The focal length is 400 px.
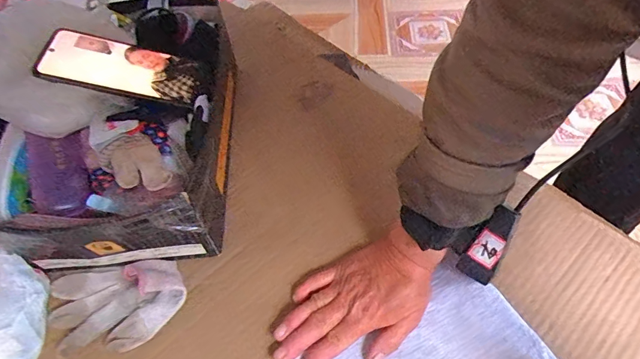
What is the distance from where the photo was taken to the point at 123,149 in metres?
0.37

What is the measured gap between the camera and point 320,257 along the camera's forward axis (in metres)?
0.42

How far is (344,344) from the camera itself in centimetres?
35.1

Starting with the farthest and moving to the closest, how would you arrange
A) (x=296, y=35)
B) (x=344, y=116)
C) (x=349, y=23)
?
(x=349, y=23), (x=296, y=35), (x=344, y=116)

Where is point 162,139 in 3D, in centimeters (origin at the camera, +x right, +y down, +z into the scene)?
(-16.1, -4.1, 41.4)

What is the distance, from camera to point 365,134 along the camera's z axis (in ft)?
1.75

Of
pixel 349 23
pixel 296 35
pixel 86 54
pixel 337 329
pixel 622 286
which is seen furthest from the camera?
pixel 349 23

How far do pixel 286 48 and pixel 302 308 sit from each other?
1.370ft

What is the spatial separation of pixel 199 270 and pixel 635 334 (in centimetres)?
41.6

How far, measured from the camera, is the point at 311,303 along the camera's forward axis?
1.221 feet

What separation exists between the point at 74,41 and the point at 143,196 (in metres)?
0.20

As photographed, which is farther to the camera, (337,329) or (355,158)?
(355,158)

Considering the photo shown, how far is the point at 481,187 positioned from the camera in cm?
31.6

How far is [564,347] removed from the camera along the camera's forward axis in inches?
14.27

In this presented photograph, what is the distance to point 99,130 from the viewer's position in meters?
0.40

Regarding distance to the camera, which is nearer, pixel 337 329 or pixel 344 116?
pixel 337 329

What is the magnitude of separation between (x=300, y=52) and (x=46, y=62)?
0.34 m

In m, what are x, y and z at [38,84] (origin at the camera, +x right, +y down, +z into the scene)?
(-0.279, -0.094, 0.401)

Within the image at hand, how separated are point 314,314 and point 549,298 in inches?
8.95

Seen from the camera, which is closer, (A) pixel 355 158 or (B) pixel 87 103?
(B) pixel 87 103

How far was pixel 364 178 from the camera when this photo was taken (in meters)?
0.48

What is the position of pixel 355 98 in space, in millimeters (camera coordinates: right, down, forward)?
(49, -114, 569)

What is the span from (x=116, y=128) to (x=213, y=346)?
22.7cm
